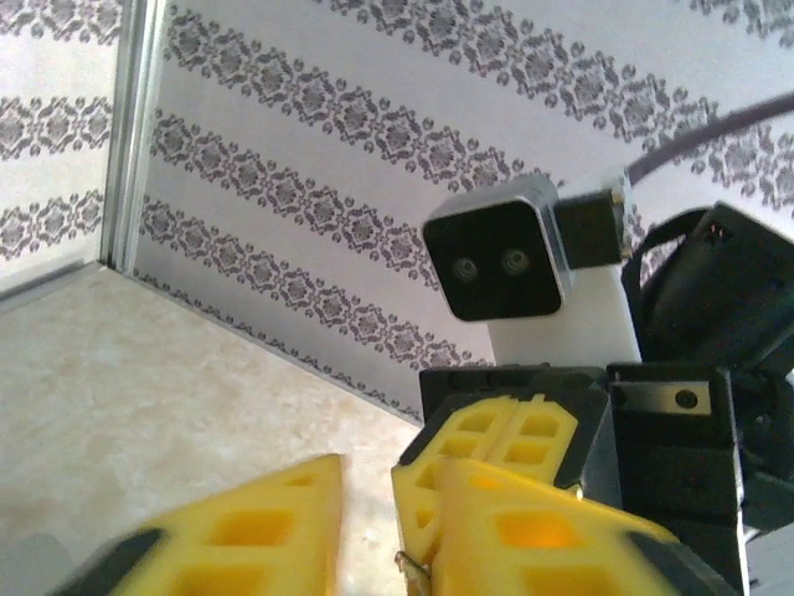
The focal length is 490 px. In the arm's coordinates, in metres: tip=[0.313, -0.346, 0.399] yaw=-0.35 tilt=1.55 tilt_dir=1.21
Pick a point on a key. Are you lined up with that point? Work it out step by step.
Key: pixel (417, 571)
Going straight down, the gripper lands: below the image
Error right in the image ≈ 0.015 m
Error up in the image ≈ -0.001 m
Image right, in the arm's axes = (cos(yaw), sin(yaw)) = (cos(-0.35), sin(-0.35)) = (0.939, -0.343)
Image up, in the arm's axes = (-sin(yaw), cos(yaw)) = (0.343, 0.939)
Move = error right × image right + error up × image up = 0.015 × (0.939, -0.343) + (-0.001) × (0.343, 0.939) = (0.014, -0.006) m
New position = tip + move = (0.313, -0.346) + (0.014, -0.006) = (0.327, -0.352) m
Distance to move = √(0.014² + (-0.006)²) = 0.015 m
Lined up (within 0.02 m)? 0.015 < 0.02, so yes
